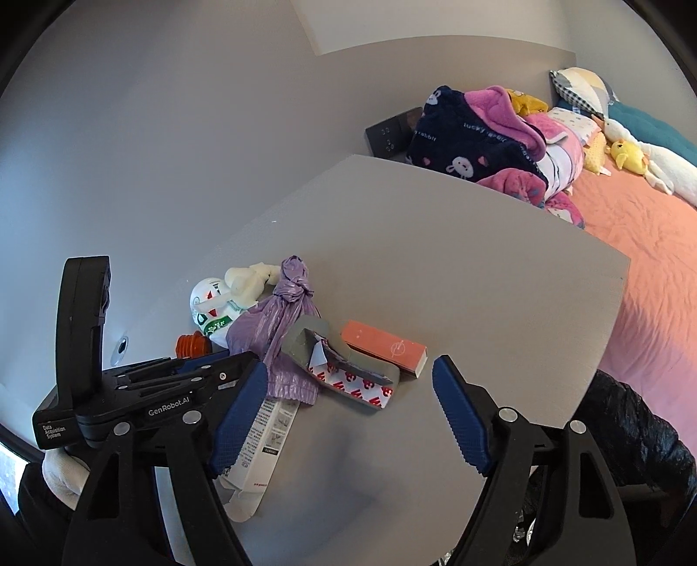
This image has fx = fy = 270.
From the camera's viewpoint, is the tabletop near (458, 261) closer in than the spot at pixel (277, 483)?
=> no
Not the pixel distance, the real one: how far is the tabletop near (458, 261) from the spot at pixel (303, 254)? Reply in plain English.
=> Around 7.0 inches, point to point.
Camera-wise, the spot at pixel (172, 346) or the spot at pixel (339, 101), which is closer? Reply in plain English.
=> Should be the spot at pixel (172, 346).
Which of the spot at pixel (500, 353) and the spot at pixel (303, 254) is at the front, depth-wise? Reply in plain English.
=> The spot at pixel (500, 353) sits closer.
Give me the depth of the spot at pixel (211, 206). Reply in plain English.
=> 15.0 inches from the camera.
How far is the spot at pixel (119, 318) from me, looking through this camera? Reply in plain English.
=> Estimated at 13.9 inches.
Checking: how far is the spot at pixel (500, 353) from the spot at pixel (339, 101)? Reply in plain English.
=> Roughly 18.7 inches.
